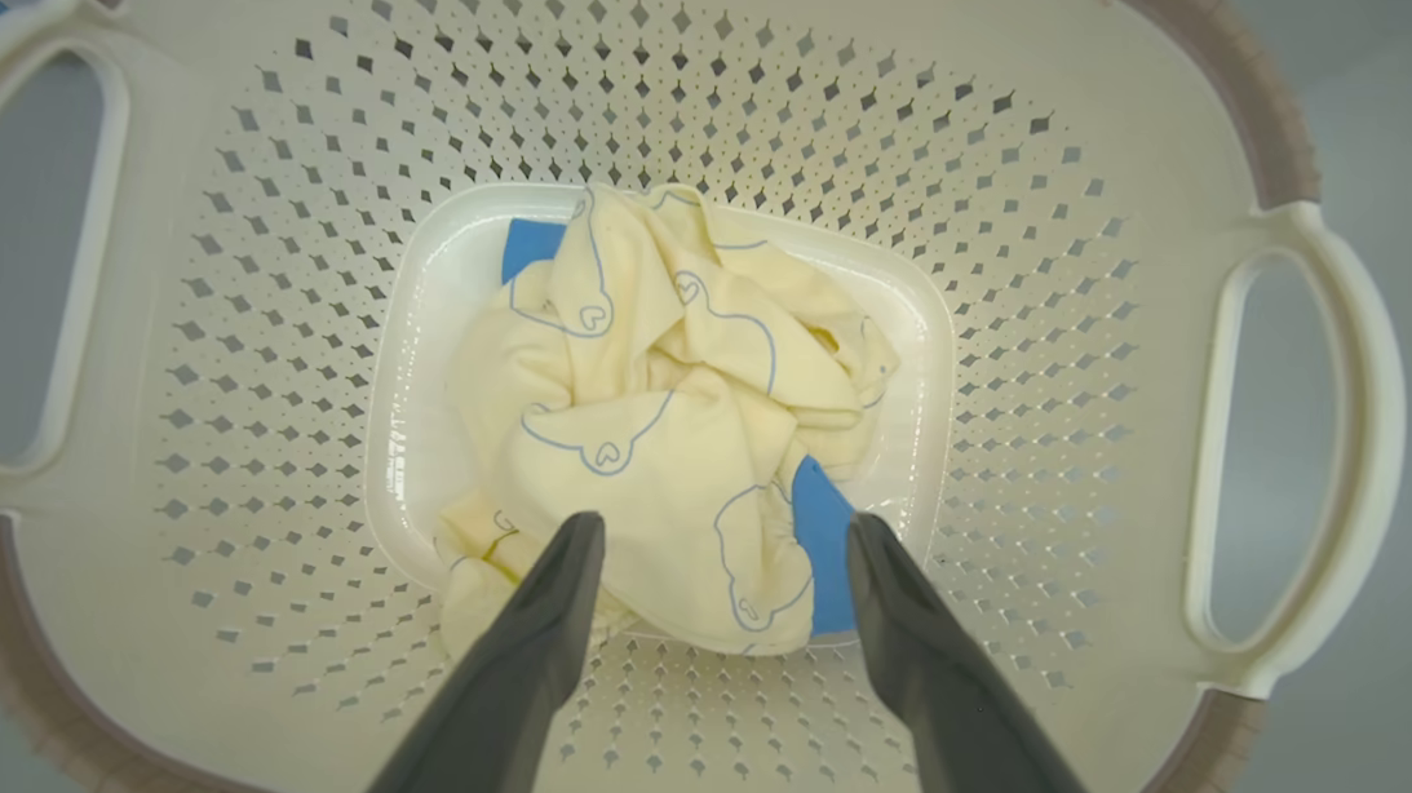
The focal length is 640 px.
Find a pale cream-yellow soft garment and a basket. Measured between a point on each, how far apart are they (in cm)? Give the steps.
Pale cream-yellow soft garment: at (671, 364), depth ≈ 22.9 cm
Basket: at (1032, 141), depth ≈ 18.5 cm
Gap across the image ≈ 12.6 cm
Depth gap = 22.9 - 18.5 = 4.4 cm
Distance = sqrt(gap across the image^2 + depth gap^2) = sqrt(12.6^2 + 4.4^2) = 13.3 cm
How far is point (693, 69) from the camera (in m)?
0.200
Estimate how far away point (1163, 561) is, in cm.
15.7
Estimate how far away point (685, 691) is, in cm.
20.8
